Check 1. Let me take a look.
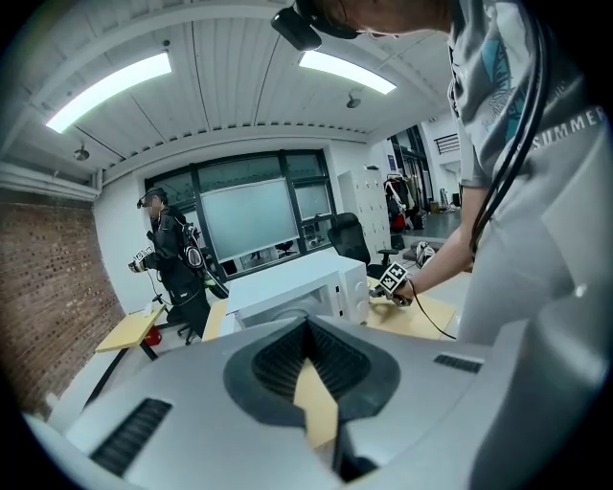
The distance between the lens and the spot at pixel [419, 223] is 3.23 meters.
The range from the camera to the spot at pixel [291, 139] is 2.42 meters.
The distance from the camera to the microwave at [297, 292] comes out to 0.43 meters.
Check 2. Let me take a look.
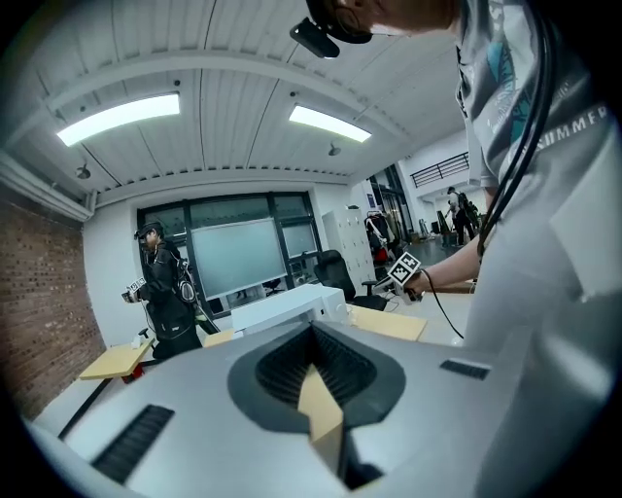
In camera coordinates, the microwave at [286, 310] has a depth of 0.58 meters.
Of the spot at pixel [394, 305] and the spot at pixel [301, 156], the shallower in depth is the spot at pixel [394, 305].
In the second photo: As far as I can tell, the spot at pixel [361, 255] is 3.46 meters from the camera.
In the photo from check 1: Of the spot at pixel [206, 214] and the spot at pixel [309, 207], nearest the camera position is the spot at pixel [206, 214].
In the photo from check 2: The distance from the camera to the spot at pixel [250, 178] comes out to 2.62 meters.
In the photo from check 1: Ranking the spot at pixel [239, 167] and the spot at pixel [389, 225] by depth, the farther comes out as the spot at pixel [389, 225].
